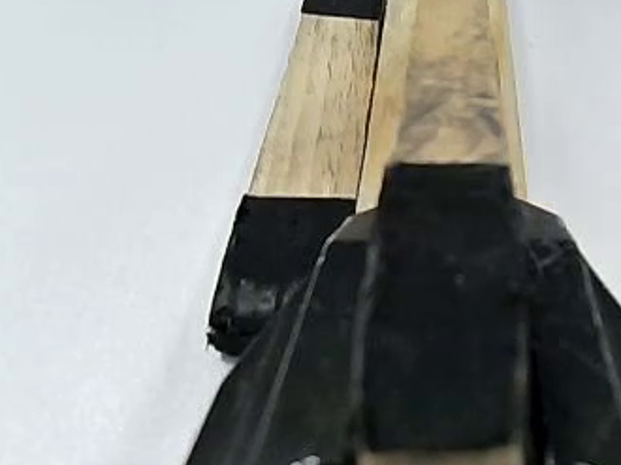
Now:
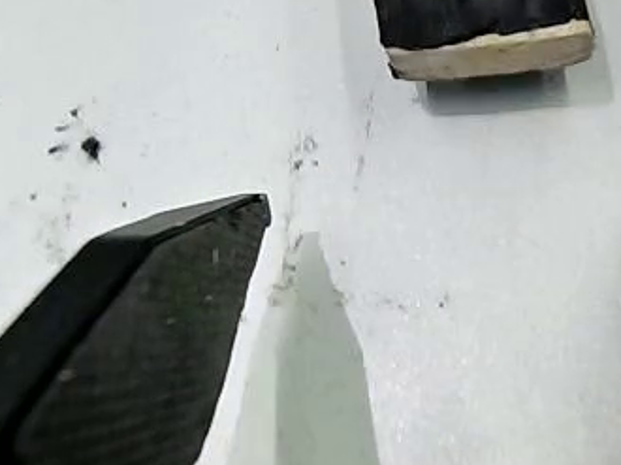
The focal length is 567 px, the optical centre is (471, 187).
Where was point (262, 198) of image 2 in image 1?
out of view
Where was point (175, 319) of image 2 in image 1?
on the gripper
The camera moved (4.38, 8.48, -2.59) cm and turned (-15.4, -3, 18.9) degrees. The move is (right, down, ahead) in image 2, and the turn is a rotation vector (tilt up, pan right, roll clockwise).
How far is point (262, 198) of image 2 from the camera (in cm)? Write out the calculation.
Same point in image 1: out of view, so can't triangulate
Depth ≈ 9.1 cm
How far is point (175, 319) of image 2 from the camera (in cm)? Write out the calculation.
Same point in image 1: it moves with the camera, so can't triangulate
Depth ≈ 7.3 cm
